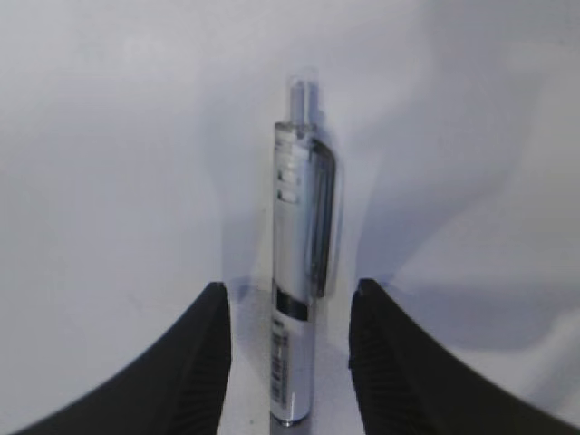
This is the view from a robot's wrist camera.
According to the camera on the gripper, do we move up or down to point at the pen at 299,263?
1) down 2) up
2
